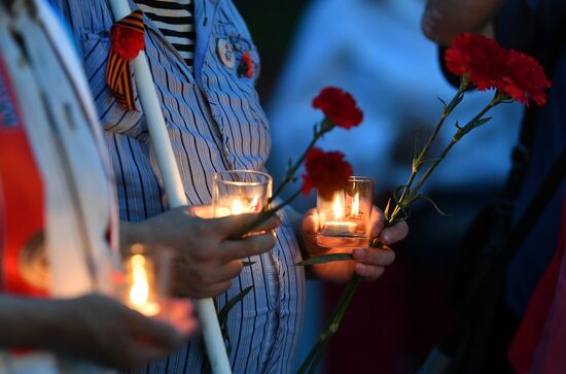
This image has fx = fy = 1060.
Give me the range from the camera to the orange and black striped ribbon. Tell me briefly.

Looks like 125 centimeters.

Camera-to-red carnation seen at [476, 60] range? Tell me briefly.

Roughly 115 centimeters from the viewpoint.

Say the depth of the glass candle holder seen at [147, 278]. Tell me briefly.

Somewhere near 93 centimeters.

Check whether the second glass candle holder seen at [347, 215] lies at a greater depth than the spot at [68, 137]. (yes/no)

Yes

